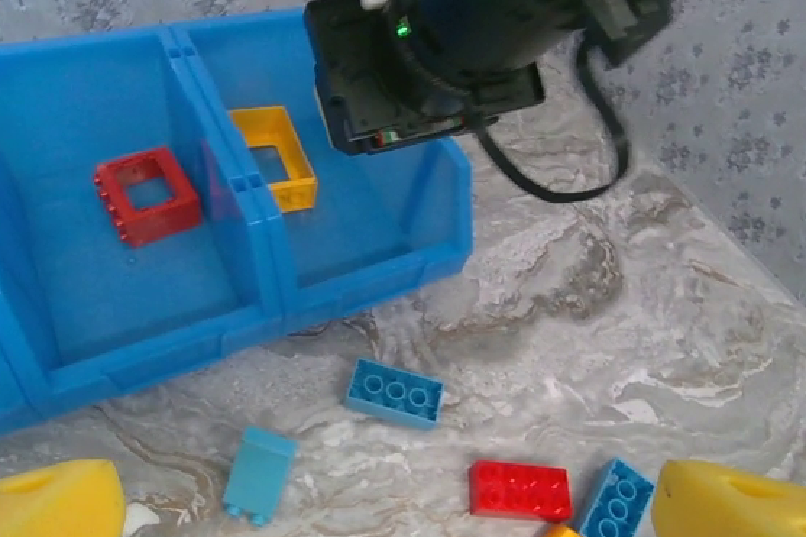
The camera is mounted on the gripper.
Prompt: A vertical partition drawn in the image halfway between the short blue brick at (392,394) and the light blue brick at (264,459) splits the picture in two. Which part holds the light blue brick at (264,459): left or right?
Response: left

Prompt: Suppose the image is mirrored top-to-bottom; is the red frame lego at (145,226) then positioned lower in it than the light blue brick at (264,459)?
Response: yes

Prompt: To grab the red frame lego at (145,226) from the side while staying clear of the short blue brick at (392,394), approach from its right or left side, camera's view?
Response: left

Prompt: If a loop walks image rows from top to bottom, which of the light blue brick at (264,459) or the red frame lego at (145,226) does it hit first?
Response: the red frame lego

